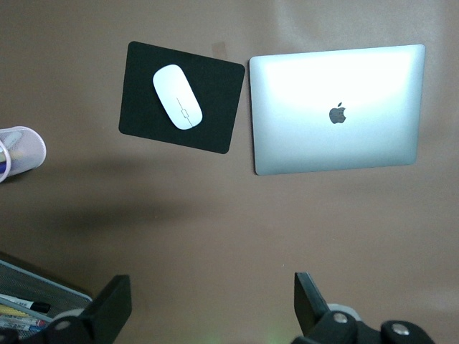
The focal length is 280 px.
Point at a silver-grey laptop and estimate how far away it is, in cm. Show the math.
Pixel: (332, 110)
Edge pixels: (252, 116), (419, 104)
Apparent size = √((419 - 252)² + (116 - 104)²) = 167 px
Actual size ≈ 30.0 cm
Distance from the camera = focal length × actual size / apparent size = 280 × 30.0 / 167 = 50.3 cm
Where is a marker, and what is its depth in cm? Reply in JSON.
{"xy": [41, 307], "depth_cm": 55.4}
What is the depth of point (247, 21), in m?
0.465
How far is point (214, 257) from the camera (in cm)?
57.6
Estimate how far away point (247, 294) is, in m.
0.597
